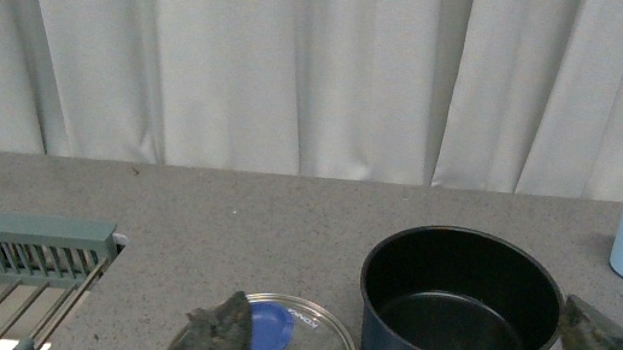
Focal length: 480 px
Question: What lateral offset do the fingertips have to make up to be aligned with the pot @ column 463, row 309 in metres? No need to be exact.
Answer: Right: 0.10 m.

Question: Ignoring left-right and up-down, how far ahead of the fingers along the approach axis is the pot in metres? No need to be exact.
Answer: 0.30 m.

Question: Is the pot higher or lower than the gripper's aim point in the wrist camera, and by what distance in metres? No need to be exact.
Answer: Down: 0.26 m.

